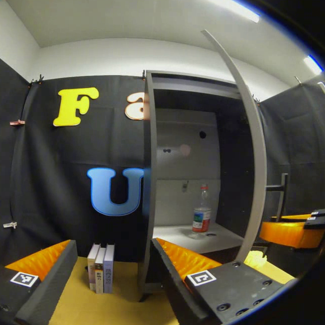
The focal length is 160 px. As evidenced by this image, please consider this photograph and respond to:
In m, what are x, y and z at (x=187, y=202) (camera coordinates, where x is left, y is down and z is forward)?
(-0.133, 0.218, 0.756)

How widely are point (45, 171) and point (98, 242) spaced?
598 mm

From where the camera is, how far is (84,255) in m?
0.766

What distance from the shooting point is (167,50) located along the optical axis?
3.956ft

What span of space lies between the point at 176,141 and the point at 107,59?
100.0 cm

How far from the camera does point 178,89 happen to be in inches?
19.89

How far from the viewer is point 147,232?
40.9 cm

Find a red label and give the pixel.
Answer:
(205, 224)

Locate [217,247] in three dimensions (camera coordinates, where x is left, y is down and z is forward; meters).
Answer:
(-0.224, 0.325, 0.473)

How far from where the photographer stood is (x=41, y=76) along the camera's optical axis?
82.0 cm

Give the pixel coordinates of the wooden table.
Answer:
(113, 308)

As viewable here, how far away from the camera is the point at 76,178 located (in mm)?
810

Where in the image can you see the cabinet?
(149, 183)

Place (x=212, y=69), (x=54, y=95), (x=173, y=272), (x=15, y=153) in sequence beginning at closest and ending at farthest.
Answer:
(x=173, y=272)
(x=15, y=153)
(x=54, y=95)
(x=212, y=69)

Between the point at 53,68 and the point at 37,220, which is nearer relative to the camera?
the point at 37,220

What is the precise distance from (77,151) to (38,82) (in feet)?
2.483

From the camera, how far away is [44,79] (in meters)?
0.825

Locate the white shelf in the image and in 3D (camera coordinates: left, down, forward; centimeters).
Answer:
[222,241], at (-25.8, 32.5, 51.6)

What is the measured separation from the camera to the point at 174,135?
776 millimetres

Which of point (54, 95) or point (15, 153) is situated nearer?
point (15, 153)

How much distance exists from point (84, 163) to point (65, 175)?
146 mm
